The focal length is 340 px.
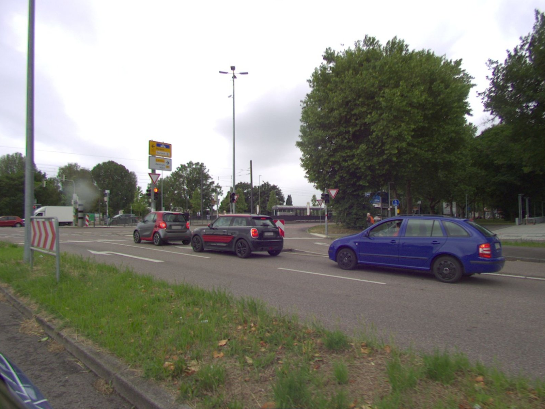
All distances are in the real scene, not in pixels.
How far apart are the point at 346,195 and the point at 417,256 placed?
79.8ft

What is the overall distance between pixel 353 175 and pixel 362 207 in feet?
9.99

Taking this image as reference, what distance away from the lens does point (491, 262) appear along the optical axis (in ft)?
21.8

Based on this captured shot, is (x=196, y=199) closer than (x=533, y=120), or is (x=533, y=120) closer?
(x=533, y=120)

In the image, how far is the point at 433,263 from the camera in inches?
292

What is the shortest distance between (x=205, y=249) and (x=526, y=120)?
13.2 meters

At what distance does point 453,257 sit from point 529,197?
2706 inches

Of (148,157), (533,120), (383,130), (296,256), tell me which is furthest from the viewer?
(383,130)

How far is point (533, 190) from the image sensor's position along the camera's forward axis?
58.6 m

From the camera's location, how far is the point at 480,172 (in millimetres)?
59789

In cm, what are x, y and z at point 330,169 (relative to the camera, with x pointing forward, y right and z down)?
(3013, 518, -304)

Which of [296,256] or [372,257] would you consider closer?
[372,257]

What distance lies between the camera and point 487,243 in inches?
268

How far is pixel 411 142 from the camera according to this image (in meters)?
27.3

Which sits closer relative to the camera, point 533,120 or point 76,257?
point 76,257

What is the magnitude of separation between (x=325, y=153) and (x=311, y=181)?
9.17ft

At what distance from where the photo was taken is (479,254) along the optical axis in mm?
6796

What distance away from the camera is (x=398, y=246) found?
7.84 m

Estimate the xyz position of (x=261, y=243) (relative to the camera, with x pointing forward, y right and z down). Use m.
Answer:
(10.92, -0.36, 1.20)

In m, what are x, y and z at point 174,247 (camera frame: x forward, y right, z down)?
(14.52, -4.15, 1.78)

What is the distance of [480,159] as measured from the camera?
196 ft

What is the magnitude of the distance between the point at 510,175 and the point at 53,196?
312 ft

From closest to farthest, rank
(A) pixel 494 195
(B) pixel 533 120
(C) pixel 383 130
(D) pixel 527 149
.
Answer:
(B) pixel 533 120 → (D) pixel 527 149 → (C) pixel 383 130 → (A) pixel 494 195
